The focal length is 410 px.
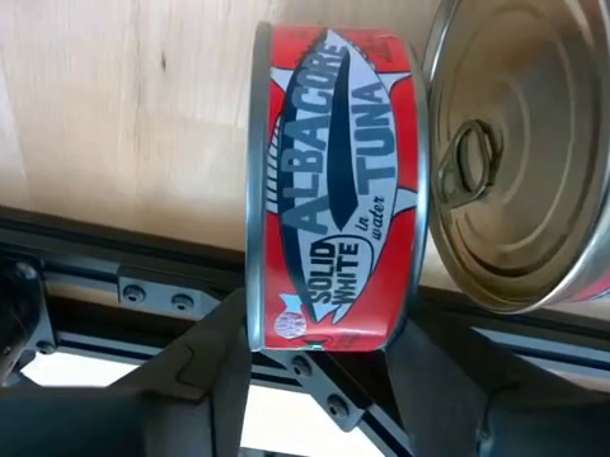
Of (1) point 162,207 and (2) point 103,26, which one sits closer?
(2) point 103,26

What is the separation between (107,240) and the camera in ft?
0.564

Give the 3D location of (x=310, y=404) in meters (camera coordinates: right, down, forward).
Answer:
(0.003, 0.114, 0.266)

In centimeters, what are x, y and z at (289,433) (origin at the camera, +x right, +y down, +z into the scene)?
(-1.2, 14.8, 29.4)

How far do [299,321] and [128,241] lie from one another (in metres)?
0.120

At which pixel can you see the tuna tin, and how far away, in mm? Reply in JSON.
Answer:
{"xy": [332, 191], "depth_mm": 74}

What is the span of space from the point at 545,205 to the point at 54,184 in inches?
6.76

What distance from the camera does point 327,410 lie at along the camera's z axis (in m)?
0.154

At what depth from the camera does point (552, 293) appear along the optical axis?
3.18 inches

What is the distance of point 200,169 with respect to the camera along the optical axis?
159 mm

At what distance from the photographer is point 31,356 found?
198 millimetres

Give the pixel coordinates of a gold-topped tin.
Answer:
[540,140]

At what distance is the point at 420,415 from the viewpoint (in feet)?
0.242

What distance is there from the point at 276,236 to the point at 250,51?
0.083m

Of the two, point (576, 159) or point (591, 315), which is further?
point (591, 315)

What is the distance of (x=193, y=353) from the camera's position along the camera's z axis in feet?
0.215

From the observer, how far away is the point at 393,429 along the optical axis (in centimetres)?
14.2

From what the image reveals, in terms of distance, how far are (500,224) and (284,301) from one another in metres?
0.053

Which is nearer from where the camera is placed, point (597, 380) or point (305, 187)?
point (305, 187)
